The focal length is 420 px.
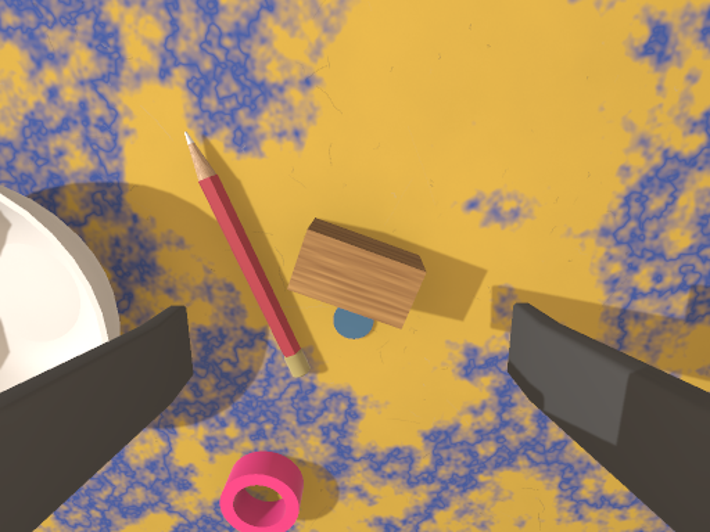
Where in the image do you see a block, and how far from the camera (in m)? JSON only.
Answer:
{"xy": [357, 273], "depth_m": 0.197}

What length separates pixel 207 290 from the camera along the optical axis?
234mm

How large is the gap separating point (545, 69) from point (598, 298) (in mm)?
121

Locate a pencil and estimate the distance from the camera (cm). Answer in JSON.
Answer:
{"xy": [248, 261], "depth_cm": 21.7}

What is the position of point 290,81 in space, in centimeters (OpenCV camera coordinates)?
(-3.1, -8.9, 20.1)

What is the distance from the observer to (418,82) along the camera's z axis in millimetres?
199

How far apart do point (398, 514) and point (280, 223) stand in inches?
8.05

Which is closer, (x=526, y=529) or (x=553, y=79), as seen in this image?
(x=553, y=79)

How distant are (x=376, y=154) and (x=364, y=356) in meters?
0.113

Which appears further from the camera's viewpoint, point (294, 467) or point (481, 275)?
point (294, 467)

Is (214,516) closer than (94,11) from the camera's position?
No

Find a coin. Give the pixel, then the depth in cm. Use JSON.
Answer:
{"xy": [351, 324], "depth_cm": 23.5}

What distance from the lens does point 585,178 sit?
20.9cm

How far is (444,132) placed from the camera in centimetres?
20.6

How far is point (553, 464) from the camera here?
0.260 m

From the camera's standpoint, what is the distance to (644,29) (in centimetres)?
19.0

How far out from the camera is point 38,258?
0.228 m

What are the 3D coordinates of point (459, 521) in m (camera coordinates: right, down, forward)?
(0.069, 0.168, 0.275)

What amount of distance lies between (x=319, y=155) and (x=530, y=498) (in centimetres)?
24.8

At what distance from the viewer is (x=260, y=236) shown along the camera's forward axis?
0.224 m
